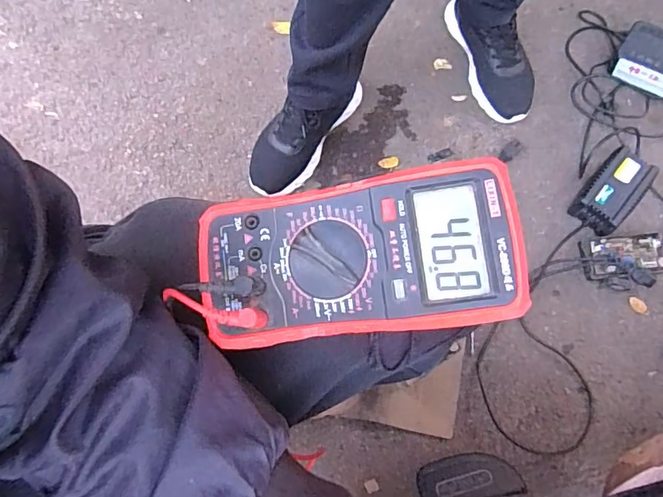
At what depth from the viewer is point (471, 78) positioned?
0.94 m

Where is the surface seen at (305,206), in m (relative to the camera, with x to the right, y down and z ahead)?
(-0.015, -0.024, 0.295)

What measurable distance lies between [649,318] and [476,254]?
0.70m

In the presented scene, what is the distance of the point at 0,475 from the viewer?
255mm

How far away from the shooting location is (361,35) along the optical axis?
2.357ft

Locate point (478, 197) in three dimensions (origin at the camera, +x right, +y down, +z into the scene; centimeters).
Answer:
(8.2, -2.8, 27.9)

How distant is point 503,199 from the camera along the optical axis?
0.28 m

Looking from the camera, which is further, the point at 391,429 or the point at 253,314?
the point at 391,429

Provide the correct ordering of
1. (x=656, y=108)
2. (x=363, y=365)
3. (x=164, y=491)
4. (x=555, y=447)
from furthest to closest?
1. (x=656, y=108)
2. (x=555, y=447)
3. (x=363, y=365)
4. (x=164, y=491)

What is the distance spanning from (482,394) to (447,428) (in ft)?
0.26

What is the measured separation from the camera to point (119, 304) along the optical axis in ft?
0.85

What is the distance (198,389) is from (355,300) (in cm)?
9.8

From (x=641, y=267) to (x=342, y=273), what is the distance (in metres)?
0.71

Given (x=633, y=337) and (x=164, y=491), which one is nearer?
(x=164, y=491)

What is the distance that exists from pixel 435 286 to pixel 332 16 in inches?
21.60

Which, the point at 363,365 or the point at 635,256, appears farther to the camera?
the point at 635,256

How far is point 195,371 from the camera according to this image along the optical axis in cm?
28.0

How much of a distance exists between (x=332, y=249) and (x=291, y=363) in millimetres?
90

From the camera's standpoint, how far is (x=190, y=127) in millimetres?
935

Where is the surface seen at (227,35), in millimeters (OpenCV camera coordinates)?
(-202, -416, 988)

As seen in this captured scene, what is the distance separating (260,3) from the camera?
3.313 ft

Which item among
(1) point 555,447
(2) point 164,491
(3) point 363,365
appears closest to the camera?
(2) point 164,491

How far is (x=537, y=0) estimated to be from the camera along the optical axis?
3.248 feet
